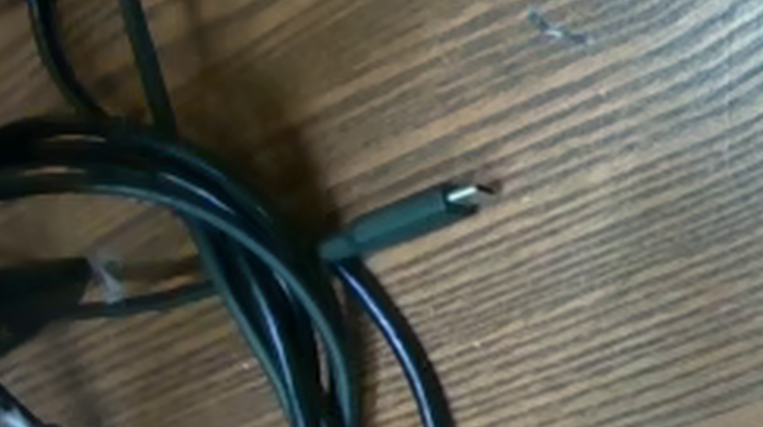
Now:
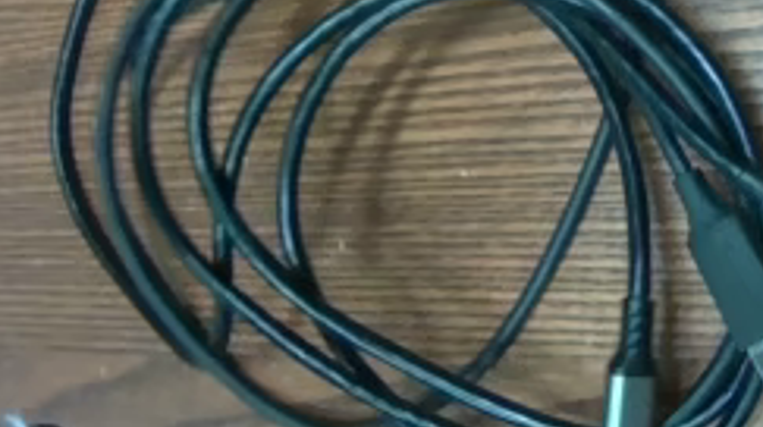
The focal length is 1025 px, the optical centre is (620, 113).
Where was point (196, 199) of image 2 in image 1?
out of view
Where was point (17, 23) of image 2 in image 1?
out of view
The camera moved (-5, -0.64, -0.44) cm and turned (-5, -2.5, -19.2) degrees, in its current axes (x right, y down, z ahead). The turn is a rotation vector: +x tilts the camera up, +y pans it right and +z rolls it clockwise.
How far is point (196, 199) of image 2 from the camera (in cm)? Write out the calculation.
Same point in image 1: out of view, so can't triangulate
Depth ≈ 28.6 cm
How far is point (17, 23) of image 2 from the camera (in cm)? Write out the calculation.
Same point in image 1: out of view, so can't triangulate
Depth ≈ 31.8 cm
